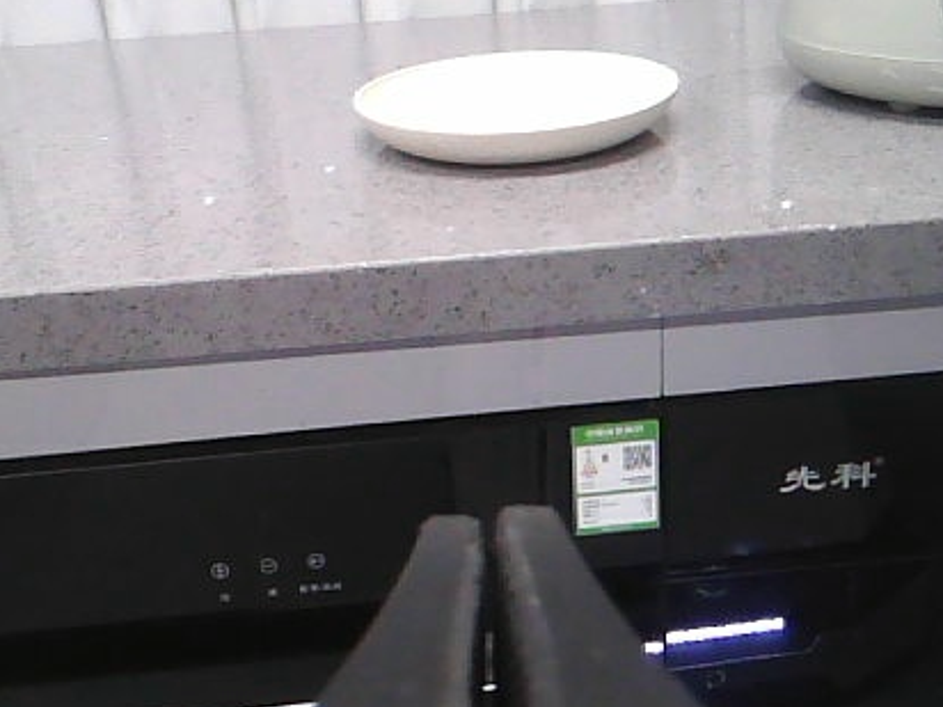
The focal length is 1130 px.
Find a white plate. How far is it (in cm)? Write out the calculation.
Pixel: (502, 106)
Edge pixels: (353, 107), (664, 107)
Apparent size = 664 − 353 = 311 px
Real size ≈ 18.9 cm
Distance from the camera = focal length × real size / apparent size = 1130 × 18.9 / 311 = 68.7 cm
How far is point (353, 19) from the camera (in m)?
1.10
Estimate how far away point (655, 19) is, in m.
1.01
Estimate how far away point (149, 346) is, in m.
0.52
